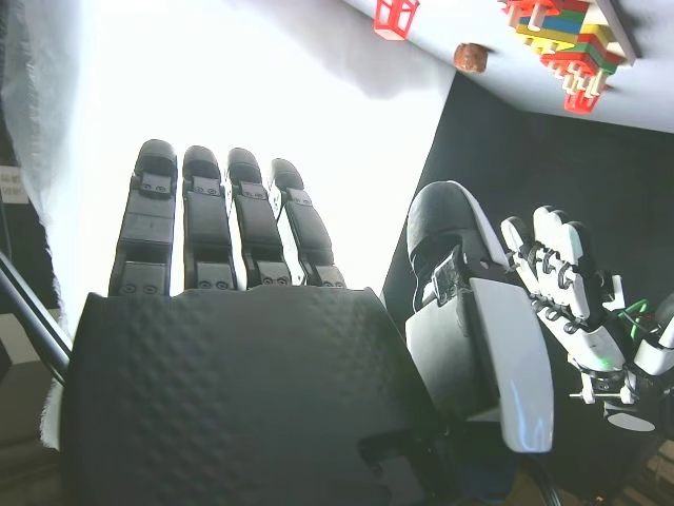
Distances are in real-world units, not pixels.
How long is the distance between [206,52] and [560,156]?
766 mm

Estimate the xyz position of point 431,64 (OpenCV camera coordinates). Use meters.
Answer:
(0.160, -0.359, 0.570)

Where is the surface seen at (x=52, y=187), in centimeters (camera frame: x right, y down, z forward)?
(-30.4, -8.9, 33.8)

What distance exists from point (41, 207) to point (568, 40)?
21.07 inches

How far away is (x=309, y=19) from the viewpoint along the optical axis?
1.348ft

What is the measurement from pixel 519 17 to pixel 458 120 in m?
0.461

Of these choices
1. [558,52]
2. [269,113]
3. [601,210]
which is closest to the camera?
[558,52]

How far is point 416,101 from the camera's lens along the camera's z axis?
599mm

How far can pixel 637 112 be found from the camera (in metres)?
0.545

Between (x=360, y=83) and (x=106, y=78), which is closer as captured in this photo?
(x=106, y=78)

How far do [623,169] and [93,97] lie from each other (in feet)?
3.048

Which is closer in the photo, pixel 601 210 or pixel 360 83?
pixel 360 83

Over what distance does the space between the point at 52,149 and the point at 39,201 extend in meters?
0.059

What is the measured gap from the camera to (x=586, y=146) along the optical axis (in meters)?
0.718

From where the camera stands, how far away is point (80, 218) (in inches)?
14.32

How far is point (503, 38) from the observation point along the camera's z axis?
0.414 meters

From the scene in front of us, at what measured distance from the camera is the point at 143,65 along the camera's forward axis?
33.3cm

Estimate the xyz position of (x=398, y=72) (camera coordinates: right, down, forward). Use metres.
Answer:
(0.098, -0.327, 0.541)

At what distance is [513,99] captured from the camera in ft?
2.287

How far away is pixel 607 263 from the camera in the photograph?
720mm

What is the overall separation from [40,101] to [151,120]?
99 millimetres

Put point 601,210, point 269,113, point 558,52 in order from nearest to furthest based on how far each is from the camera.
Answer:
point 558,52 → point 269,113 → point 601,210

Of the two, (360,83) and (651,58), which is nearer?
(651,58)
